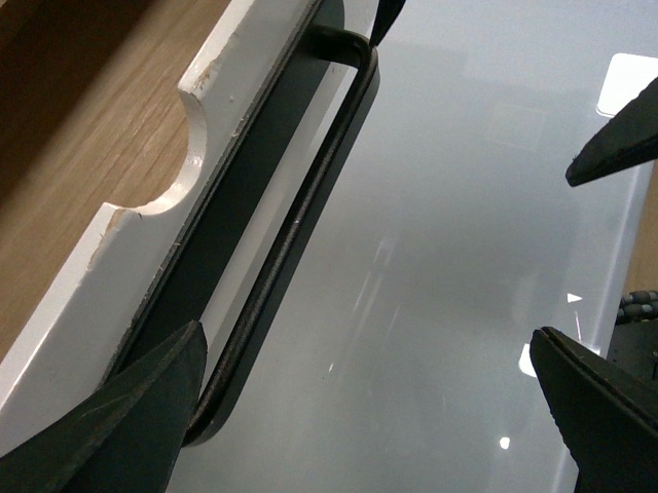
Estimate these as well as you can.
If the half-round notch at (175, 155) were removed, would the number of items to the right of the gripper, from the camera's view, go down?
no
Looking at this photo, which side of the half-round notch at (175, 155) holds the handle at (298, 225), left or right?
right
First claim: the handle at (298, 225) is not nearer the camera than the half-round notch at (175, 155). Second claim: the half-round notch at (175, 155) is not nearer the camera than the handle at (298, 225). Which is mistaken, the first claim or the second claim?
the first claim
